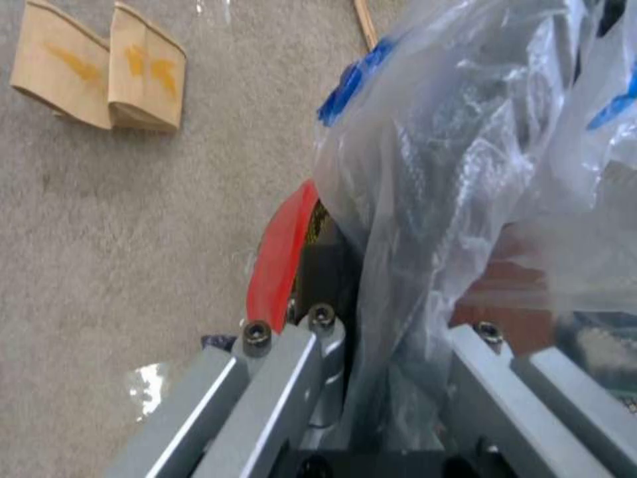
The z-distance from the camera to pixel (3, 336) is 32.9 centimetres.
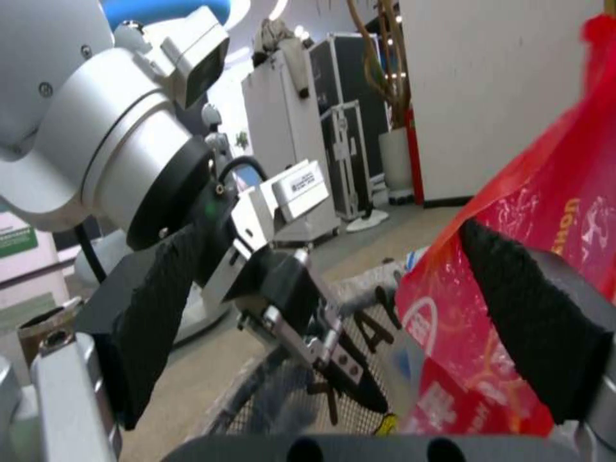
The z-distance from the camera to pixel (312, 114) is 204.4 centimetres.
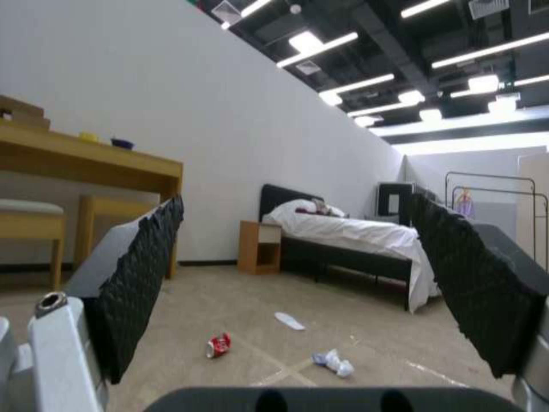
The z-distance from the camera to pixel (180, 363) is 113.6 centimetres.
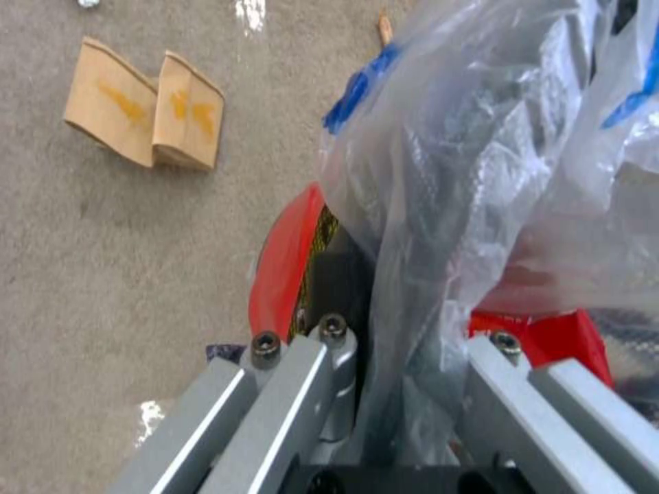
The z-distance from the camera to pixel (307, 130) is 46.3 centimetres.
